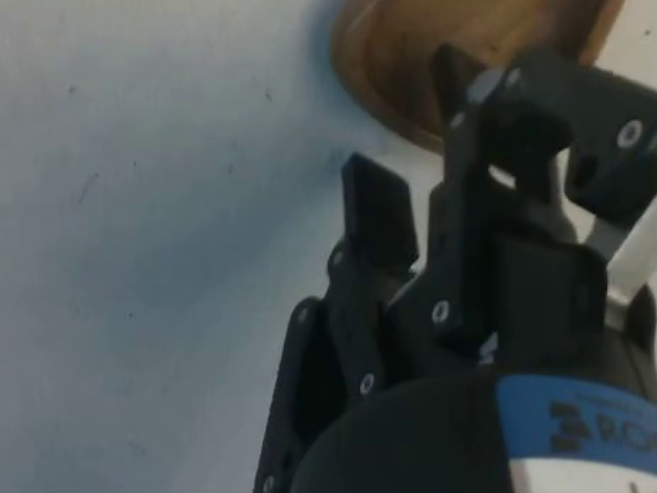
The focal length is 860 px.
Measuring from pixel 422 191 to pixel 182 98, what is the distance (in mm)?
87

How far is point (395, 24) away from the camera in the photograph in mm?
248

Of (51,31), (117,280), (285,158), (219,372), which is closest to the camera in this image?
(51,31)

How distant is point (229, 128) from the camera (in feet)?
0.913

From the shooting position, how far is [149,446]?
366 mm

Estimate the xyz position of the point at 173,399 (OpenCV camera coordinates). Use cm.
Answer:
(-6.3, 6.3, 35.1)

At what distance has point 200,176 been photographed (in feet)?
0.946

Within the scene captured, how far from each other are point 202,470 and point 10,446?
0.081 meters

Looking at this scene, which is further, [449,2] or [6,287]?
[6,287]

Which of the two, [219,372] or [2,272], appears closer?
[2,272]

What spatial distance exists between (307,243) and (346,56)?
81 millimetres

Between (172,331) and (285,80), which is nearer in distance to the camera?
(285,80)

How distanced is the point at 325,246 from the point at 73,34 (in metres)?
0.112

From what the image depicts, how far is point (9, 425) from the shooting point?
0.351 meters

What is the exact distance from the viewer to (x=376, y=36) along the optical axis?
248mm

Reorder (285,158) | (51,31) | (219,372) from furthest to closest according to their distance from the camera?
(219,372) > (285,158) > (51,31)

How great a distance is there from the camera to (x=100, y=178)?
286 millimetres

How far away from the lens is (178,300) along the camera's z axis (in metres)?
0.320

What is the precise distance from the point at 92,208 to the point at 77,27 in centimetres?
6.4

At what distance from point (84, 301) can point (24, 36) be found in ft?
0.337

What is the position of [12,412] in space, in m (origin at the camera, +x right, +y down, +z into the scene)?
(-0.128, 0.067, 0.348)

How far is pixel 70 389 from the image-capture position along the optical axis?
13.49 inches

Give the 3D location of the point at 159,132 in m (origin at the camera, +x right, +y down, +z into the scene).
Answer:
(-0.054, -0.037, 0.277)
